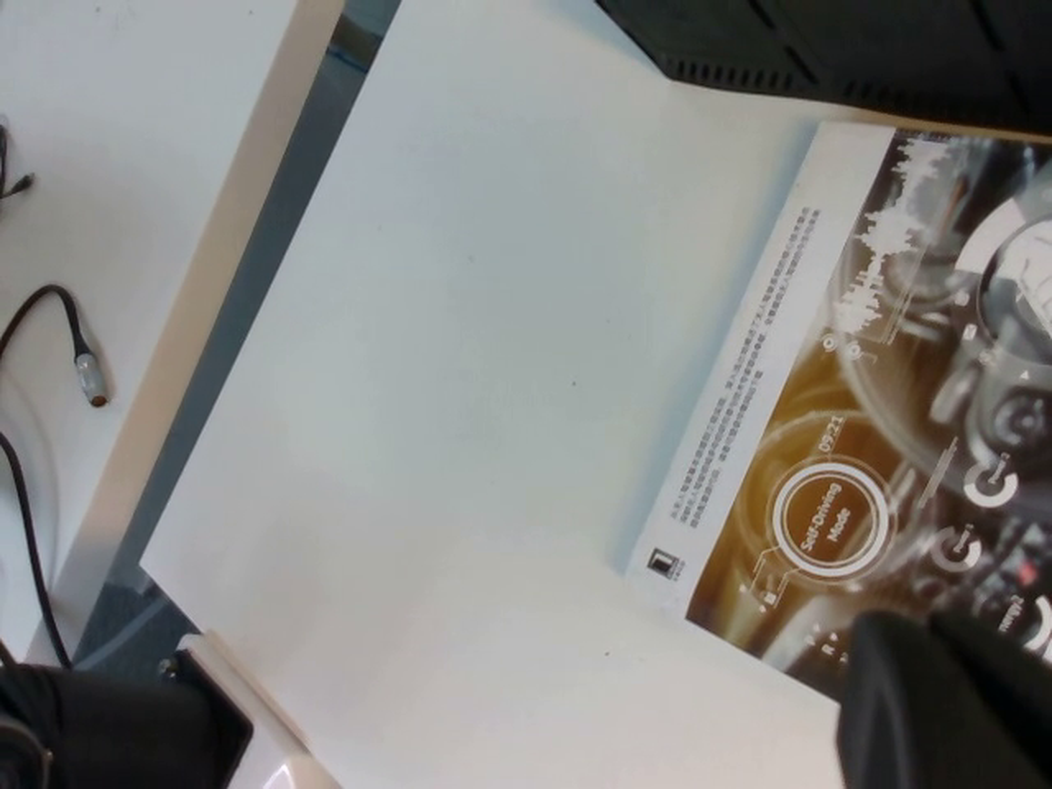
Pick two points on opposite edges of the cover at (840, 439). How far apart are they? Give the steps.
Real span ≈ 19.9 cm
Edge pixels: (840, 124), (840, 679)
Apparent span = 679 - 124 = 555 px
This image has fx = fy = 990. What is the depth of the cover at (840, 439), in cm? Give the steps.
Depth = focal length * real span / apparent span = 990 * 19.9 / 555 = 35.5 cm
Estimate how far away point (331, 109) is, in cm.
69.2
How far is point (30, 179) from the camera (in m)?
0.82
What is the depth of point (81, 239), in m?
0.74
